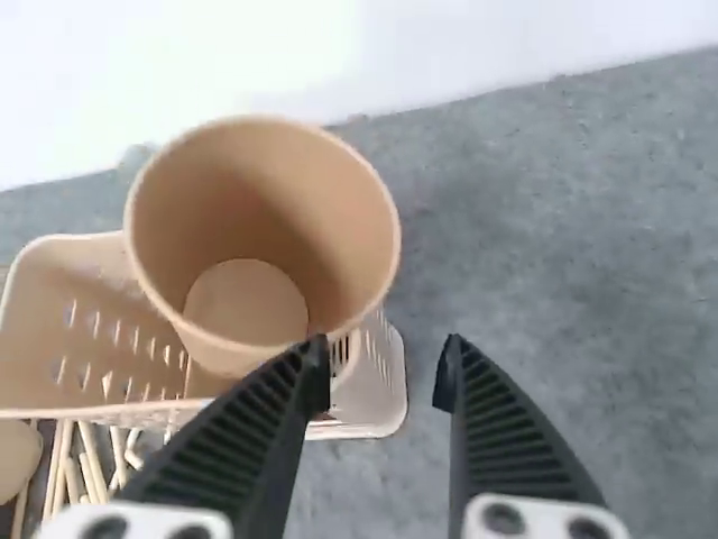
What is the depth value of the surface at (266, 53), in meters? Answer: The surface at (266, 53) sits about 0.358 m away.
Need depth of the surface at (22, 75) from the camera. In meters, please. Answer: Looks like 0.360 m.
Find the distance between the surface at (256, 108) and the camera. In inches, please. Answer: It's about 15.8 in away.
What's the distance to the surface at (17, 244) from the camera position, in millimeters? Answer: It's about 426 mm away.
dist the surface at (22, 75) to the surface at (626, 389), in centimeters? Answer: Around 45.3 cm.
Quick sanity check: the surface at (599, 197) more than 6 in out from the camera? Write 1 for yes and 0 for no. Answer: 1
